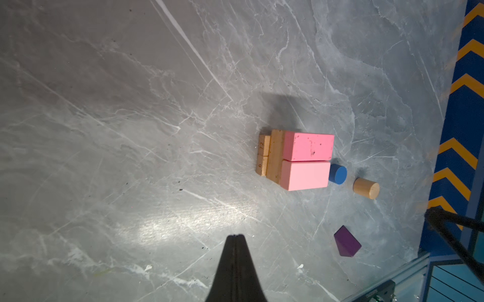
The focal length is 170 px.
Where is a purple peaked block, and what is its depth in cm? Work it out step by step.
Position in the image: (348, 244)
Edges: (338, 249), (353, 236)
Apparent size = √((353 − 338)² + (249 − 236)²) = 20 px
Physical size ≈ 3.7 cm
Depth = focal length × physical size / apparent size = 170 × 3.7 / 20 = 31.4 cm
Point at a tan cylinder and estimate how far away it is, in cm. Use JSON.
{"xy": [367, 188], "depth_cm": 30.5}
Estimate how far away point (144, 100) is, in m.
0.169
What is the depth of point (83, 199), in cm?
16.1
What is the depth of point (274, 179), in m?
0.206
